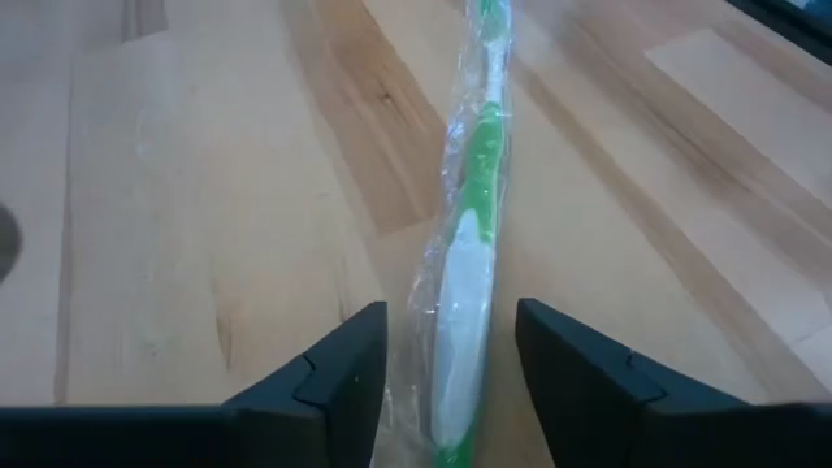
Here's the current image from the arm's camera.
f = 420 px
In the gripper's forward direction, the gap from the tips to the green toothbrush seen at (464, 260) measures 0.7 centimeters.
